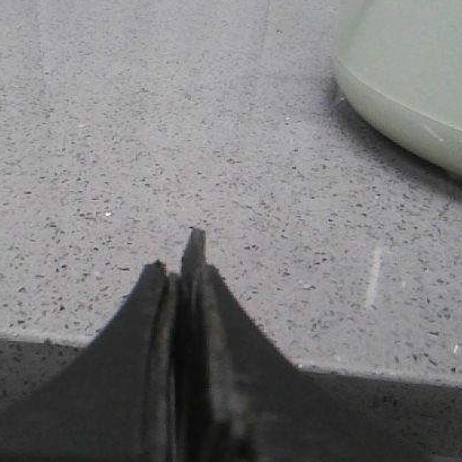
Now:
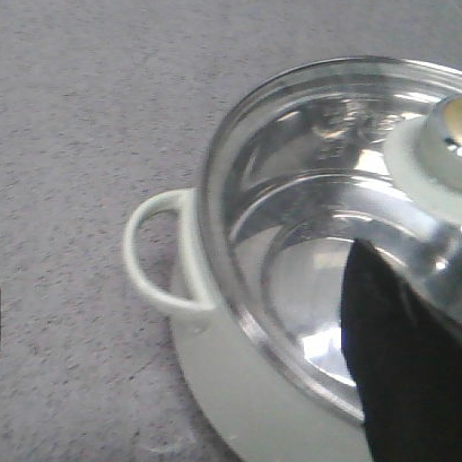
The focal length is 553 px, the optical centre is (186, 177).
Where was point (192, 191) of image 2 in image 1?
out of view
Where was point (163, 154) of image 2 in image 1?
[301, 36]
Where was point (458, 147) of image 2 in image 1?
out of view
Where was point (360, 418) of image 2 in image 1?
out of view
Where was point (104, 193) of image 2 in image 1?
[245, 45]
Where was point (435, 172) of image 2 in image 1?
out of view
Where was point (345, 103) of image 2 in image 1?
out of view
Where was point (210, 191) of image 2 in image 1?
out of view
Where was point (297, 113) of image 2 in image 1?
out of view
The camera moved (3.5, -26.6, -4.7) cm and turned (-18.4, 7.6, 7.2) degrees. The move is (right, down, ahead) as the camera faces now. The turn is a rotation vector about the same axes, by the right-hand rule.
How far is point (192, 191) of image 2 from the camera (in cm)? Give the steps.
Match in image 1: out of view, so can't triangulate
Depth ≈ 29.6 cm
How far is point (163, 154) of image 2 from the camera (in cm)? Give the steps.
Match in image 1: (301, 36)
Lens distortion: small
Without the rotation = (301, 36) rotated by (18.4, -7.6, -7.2) degrees = (204, -184)
Shift in y = -184 - 154 = -338 px
Pixels from centre = -184 - 177 = -361 px
Depth = (focal length * move down - pixels from centre * move ahead) / shift = (553 * (-26.6) - (-361) * (-4.7)) / (-338) = (-14709.8 - 1696.7) / (-338) = -16406.5 / (-338) = 48.5 cm
